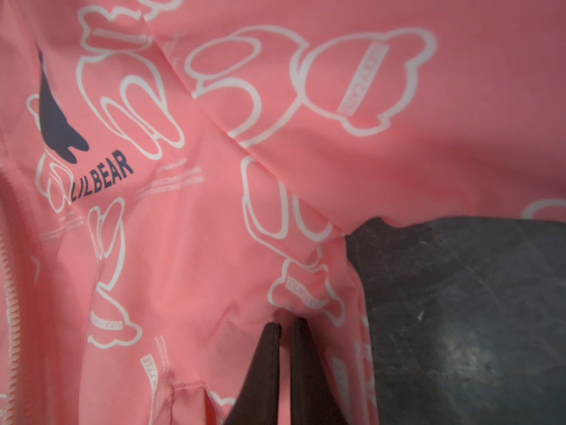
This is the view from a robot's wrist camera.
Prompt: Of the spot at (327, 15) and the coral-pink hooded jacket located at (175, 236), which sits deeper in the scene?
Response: The coral-pink hooded jacket located at (175, 236)

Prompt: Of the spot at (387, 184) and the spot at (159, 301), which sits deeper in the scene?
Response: The spot at (159, 301)

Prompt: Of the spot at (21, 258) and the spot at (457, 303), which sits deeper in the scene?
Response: The spot at (21, 258)

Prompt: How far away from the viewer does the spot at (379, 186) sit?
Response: 7.2 cm

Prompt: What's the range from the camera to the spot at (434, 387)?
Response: 8.3 cm

